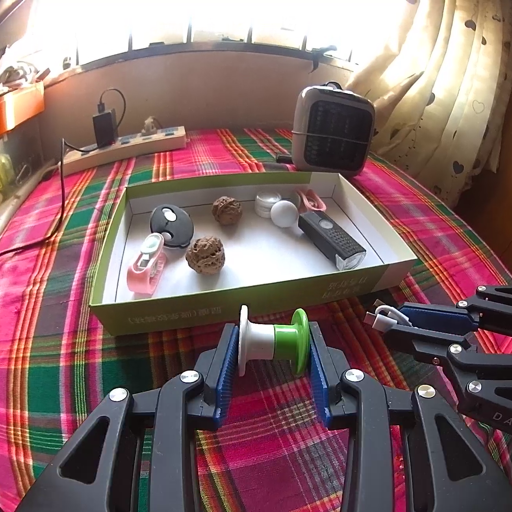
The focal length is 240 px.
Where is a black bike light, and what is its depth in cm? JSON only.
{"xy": [331, 240], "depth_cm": 19.4}
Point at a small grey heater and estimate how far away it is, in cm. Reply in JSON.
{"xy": [331, 132], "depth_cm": 28.6}
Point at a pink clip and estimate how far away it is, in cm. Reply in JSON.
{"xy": [146, 264], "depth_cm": 15.6}
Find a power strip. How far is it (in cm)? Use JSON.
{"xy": [125, 148], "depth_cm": 32.6}
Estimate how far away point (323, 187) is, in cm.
27.3
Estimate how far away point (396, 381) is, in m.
0.139
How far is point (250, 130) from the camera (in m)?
0.489
